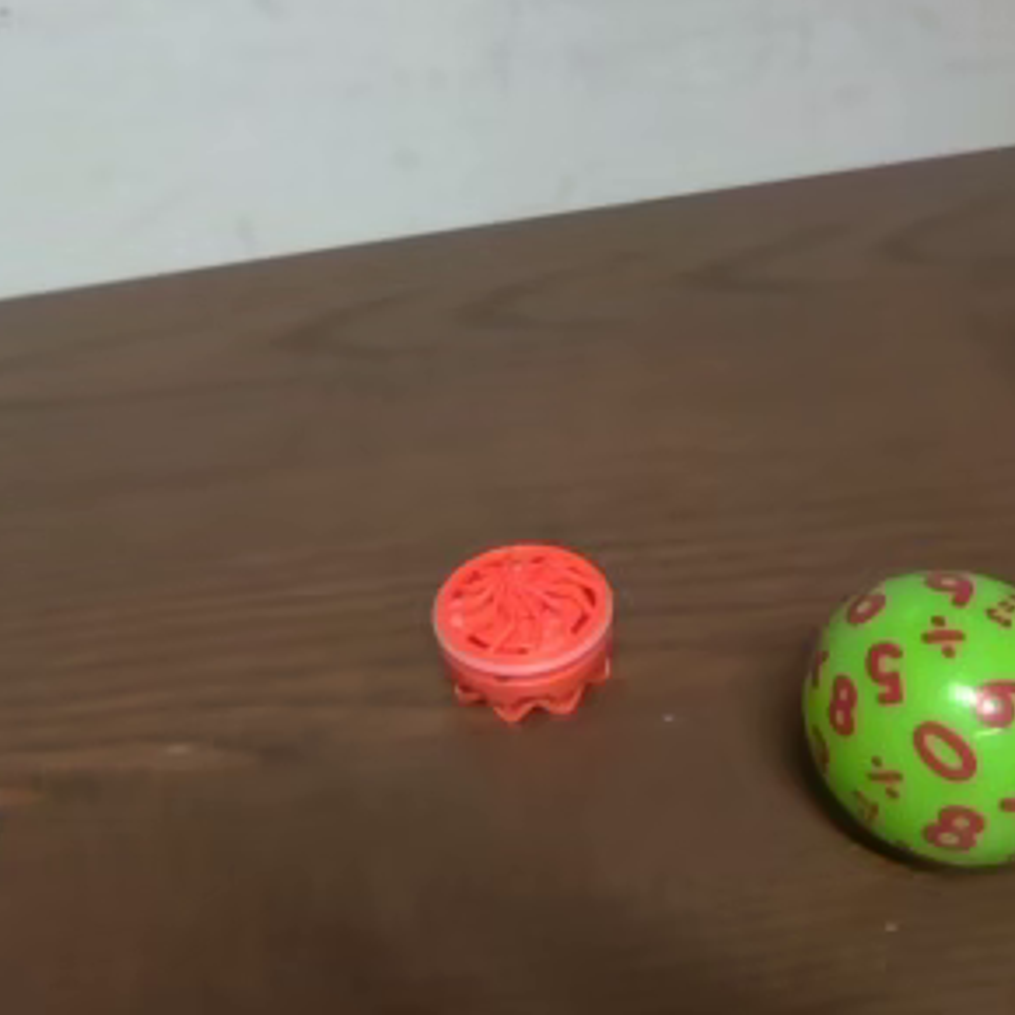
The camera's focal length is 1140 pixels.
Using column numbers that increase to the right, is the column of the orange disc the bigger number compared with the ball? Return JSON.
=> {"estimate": "no"}
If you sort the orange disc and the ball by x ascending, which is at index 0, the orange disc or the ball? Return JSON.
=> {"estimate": "the orange disc"}
